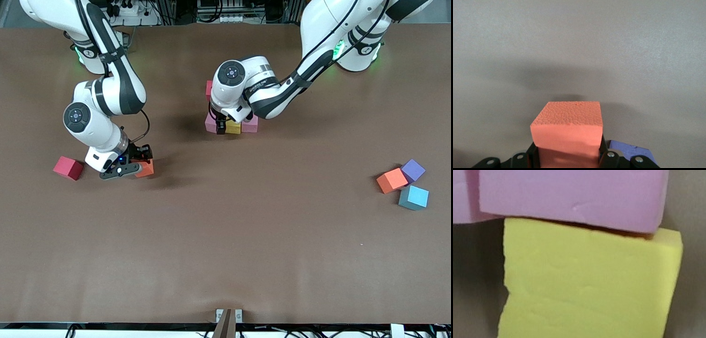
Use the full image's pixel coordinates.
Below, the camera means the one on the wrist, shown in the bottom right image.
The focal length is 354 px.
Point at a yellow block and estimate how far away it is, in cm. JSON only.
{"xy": [588, 309], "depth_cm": 12.5}
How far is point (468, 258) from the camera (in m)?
0.190
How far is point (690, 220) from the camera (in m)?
0.164
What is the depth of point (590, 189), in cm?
11.2
